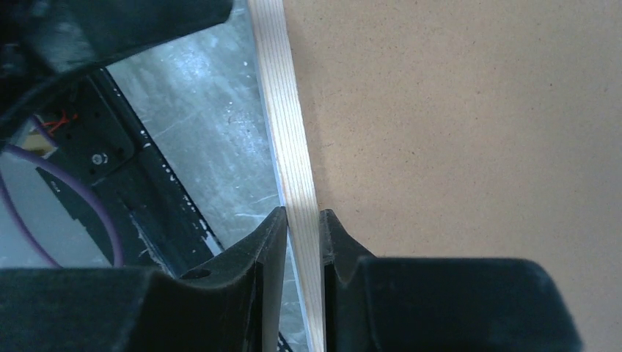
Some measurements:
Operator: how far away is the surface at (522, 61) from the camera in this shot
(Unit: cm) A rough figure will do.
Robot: I'd say 24 centimetres.
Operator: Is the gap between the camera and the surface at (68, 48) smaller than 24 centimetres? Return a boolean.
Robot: true
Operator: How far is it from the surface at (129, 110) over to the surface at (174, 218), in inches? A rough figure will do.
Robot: ~4 inches
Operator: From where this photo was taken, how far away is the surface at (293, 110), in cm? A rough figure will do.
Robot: Depth: 14 centimetres.
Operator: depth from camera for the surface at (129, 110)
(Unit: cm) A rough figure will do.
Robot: Roughly 30 centimetres from the viewpoint.
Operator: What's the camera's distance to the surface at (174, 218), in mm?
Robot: 316 millimetres.
